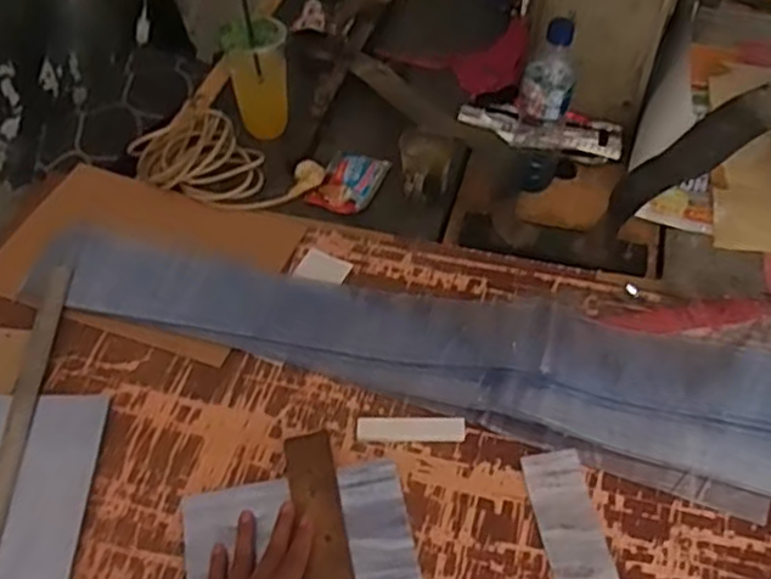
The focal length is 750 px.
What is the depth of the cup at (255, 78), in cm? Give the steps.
Edge pixels: (258, 16), (260, 140)
Real span ~ 17.4 cm
Span in pixels = sqrt((260 - 258)**2 + (140 - 16)**2) = 124 px
Distance from the camera = focal length * real span / span in pixels = 750 * 17.4 / 124 = 105.2 cm
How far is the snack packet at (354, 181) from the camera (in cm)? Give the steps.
Edge pixels: (305, 200), (391, 163)
Real span ~ 12.8 cm
Span in pixels = sqrt((391 - 305)**2 + (200 - 163)**2) = 94 px
Distance from the camera = focal length * real span / span in pixels = 750 * 12.8 / 94 = 102.1 cm
